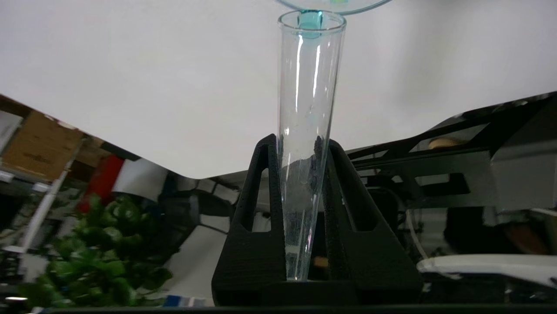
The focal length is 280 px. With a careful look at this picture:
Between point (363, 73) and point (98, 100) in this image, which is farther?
point (98, 100)

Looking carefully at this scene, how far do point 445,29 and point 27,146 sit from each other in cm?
236.3

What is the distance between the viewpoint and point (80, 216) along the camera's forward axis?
80.60 inches

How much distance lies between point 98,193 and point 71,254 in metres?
0.510

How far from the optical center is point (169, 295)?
2275 millimetres

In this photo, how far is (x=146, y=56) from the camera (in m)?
0.245

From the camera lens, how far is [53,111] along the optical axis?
1.222 feet

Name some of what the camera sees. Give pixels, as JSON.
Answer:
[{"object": "tube", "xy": [307, 87]}]

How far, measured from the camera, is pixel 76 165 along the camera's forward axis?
3.015 m

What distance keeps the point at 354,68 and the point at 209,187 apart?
7.965ft

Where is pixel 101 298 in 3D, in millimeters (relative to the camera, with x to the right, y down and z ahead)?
(-1135, 934, 1806)

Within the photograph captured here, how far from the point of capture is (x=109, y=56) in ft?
0.833

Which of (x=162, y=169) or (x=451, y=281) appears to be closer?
(x=451, y=281)

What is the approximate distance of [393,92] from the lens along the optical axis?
0.754ft

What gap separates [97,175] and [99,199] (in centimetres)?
36.6

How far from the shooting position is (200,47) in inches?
8.81

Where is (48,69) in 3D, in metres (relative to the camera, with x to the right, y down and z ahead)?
(-0.236, -0.089, 0.288)

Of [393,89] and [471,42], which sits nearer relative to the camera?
[471,42]
